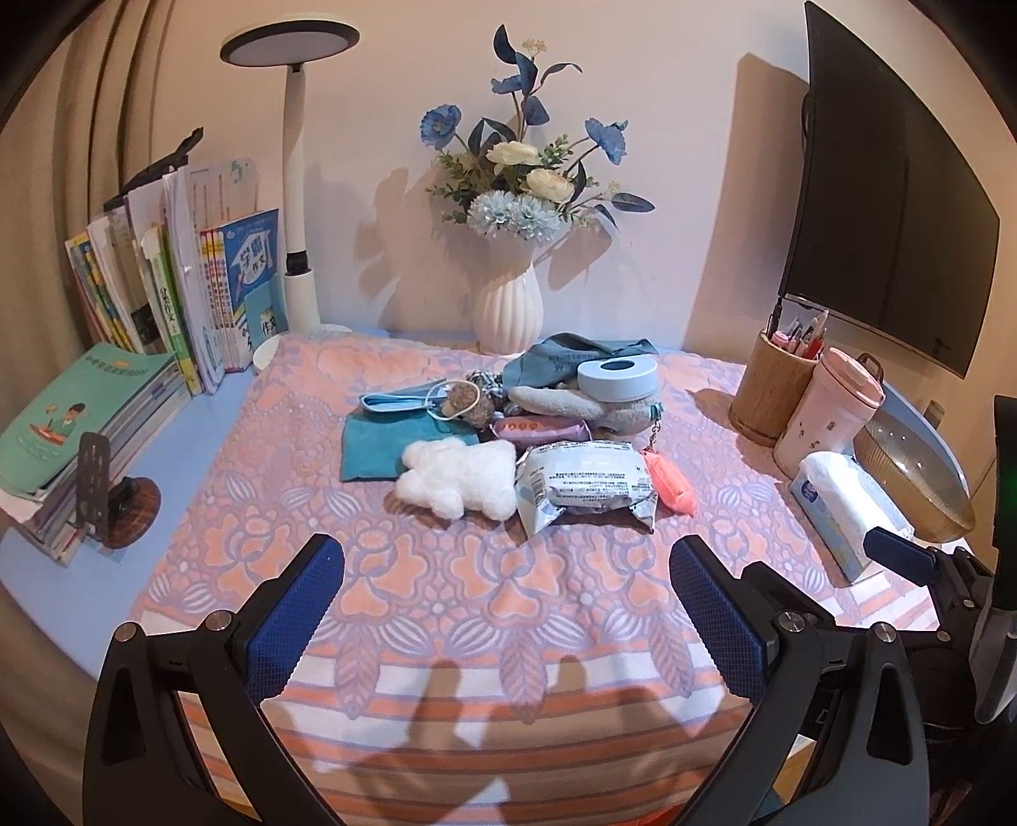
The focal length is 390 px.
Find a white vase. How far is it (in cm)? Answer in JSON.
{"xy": [510, 302], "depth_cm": 46.0}
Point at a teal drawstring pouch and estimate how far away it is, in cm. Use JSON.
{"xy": [375, 440], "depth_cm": 33.2}
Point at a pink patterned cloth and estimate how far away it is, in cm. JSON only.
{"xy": [478, 675], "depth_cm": 19.2}
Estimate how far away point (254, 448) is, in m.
0.310
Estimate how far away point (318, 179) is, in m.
0.437
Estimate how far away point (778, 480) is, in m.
0.340
